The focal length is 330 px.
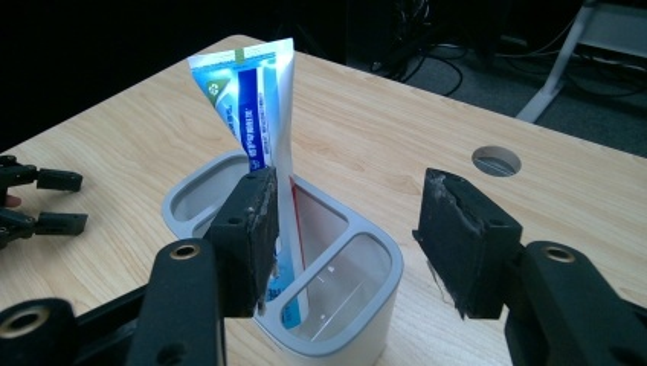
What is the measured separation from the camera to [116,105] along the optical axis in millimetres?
513

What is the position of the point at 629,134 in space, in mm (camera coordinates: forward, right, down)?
(1272, 1184, -184)

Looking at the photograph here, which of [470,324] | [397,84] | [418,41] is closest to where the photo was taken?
[470,324]

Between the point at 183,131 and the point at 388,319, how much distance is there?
37.1cm

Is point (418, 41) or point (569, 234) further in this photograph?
point (418, 41)

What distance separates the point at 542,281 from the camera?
61 mm

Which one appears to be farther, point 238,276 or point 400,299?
point 400,299

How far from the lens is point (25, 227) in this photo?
298 mm

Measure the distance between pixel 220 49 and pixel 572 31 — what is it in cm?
136.9

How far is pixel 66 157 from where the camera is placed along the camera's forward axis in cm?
43.6

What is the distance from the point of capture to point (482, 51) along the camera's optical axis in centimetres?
147.8

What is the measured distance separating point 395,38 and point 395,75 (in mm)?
178

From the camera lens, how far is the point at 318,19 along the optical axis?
5.133 ft

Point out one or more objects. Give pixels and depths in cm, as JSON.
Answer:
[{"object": "toothpaste tube", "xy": [255, 115], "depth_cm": 16.1}]

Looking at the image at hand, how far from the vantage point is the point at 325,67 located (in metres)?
0.531

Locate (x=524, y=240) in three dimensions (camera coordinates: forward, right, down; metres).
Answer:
(0.292, 0.179, 0.051)

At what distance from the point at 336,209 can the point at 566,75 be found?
187.0 cm

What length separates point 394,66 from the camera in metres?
1.688
